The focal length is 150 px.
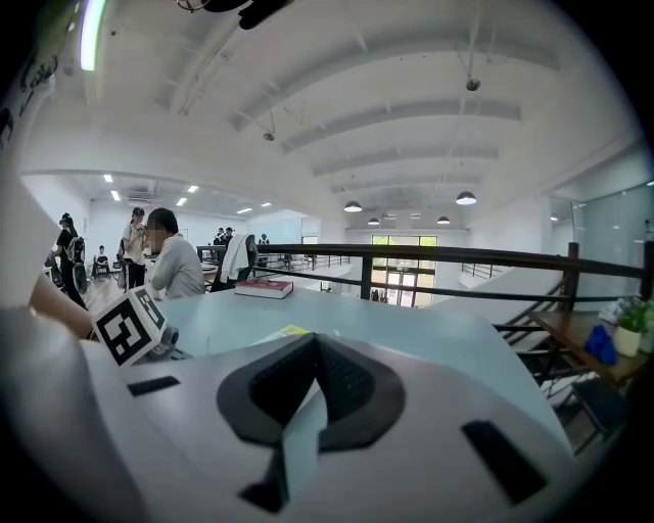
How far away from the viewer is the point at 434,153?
307.8 centimetres

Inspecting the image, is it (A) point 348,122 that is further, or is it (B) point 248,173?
(B) point 248,173

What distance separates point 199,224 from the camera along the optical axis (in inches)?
192.35

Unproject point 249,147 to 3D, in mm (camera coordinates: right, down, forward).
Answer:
(-1709, -2742, 3045)

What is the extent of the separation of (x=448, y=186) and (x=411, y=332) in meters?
6.348

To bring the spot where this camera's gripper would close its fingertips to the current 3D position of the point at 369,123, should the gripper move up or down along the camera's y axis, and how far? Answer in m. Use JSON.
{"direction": "up", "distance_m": 2.944}

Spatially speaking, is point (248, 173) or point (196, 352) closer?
point (196, 352)

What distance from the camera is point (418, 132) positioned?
2618mm

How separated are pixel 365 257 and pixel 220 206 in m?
6.340

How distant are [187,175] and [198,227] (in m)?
3.384

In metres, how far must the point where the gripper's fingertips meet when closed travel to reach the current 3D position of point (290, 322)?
0.420

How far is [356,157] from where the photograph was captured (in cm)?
407.9

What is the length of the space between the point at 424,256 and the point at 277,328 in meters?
0.767

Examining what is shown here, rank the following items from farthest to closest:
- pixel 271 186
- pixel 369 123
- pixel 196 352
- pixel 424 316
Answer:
pixel 271 186, pixel 369 123, pixel 424 316, pixel 196 352

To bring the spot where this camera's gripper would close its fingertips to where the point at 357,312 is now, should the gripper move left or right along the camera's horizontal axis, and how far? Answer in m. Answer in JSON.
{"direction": "right", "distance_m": 0.150}

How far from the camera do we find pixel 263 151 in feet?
10.976

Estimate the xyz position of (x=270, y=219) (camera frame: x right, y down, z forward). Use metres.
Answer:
(-2.049, -1.703, 6.001)

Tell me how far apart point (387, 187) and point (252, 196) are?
172.34 inches

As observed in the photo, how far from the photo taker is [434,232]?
17.789 feet

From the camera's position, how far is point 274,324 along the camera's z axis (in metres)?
0.464

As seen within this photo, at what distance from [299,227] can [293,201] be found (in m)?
1.337

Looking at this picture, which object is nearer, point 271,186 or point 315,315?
point 315,315

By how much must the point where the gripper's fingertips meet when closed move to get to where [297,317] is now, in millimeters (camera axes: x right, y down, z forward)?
(-74, 148, 423)

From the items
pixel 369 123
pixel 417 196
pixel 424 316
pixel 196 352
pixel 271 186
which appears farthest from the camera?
pixel 417 196

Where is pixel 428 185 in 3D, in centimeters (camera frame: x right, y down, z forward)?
(380.5, -266.8, 447.9)

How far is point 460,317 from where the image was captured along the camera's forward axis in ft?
1.512

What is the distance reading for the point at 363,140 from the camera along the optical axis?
10.706 ft
